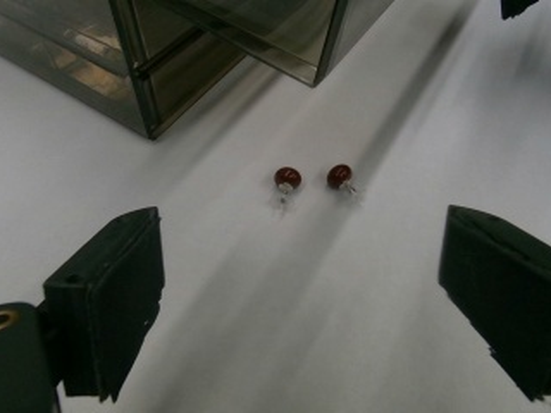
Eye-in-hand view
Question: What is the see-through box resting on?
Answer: The see-through box is on a white surface.

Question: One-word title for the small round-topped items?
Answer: Earrings

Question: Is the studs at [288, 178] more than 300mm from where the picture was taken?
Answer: No

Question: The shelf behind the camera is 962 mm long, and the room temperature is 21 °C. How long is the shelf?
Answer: 962 mm

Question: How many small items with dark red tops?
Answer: Two

